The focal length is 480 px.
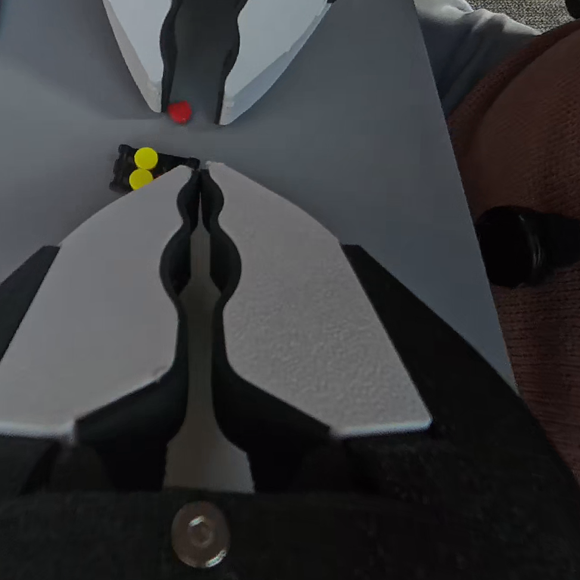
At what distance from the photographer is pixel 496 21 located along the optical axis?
1.102ft

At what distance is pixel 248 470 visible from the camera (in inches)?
6.29

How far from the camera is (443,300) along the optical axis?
18.4 centimetres

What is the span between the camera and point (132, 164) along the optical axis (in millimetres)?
156

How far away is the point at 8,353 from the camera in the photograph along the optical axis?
0.227 ft

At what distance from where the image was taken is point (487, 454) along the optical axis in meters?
0.070

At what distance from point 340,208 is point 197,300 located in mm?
62

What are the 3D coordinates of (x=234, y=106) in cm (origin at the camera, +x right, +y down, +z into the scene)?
(-1.9, -6.3, 15.5)

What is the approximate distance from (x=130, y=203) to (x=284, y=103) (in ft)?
0.331

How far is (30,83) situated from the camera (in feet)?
0.505

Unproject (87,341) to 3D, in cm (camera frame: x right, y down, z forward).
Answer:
(-3.2, 0.8, 7.3)

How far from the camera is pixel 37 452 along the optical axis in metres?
0.060

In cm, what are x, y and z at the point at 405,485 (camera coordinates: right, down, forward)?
(1.3, 2.2, 6.6)

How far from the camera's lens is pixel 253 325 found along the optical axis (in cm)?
8.0
